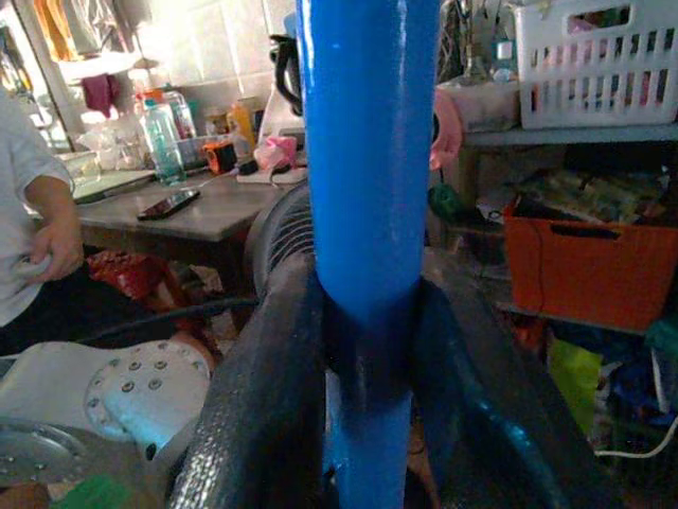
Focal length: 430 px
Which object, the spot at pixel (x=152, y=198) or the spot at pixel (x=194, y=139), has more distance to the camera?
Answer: The spot at pixel (x=194, y=139).
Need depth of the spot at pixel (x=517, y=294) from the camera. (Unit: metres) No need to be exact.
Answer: About 0.87 m.
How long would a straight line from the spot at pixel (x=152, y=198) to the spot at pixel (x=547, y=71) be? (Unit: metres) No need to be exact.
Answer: About 0.97 m.
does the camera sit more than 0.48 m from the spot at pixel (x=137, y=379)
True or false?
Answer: False.
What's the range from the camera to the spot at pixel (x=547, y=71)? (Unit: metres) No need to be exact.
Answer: About 0.71 m.
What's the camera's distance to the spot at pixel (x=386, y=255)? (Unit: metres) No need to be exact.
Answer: About 0.07 m.
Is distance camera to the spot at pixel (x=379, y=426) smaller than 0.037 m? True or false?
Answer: False.
